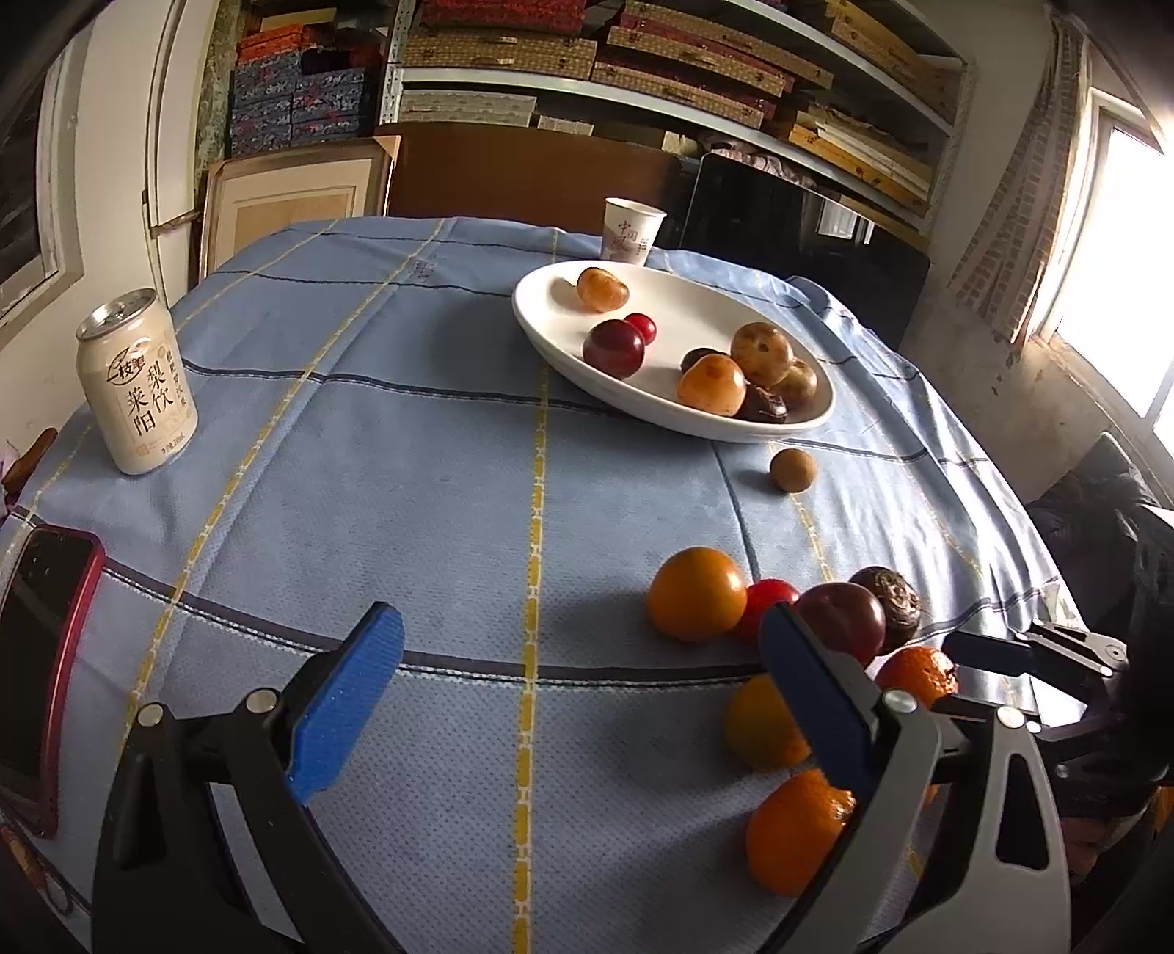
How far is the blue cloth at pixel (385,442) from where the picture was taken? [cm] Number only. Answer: 22.2
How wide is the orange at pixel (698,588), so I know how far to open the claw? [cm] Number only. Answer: 3.9
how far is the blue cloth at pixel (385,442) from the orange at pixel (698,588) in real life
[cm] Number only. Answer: 17.0
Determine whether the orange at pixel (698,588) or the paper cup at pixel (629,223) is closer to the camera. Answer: orange
